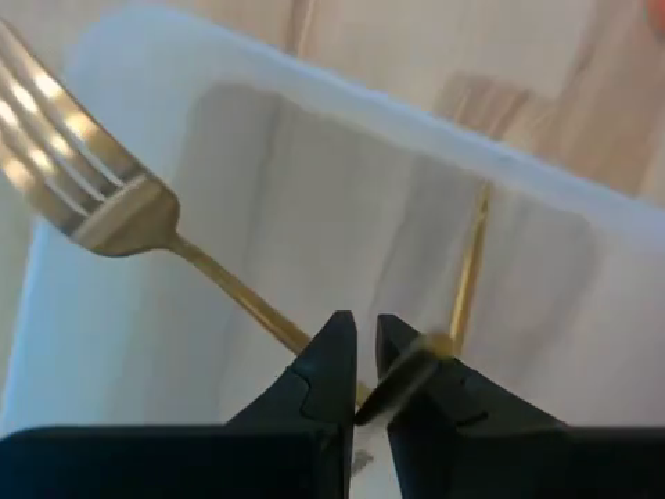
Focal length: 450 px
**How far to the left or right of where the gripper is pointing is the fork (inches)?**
left by 2.6

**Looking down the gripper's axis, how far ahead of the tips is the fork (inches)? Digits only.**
0.4

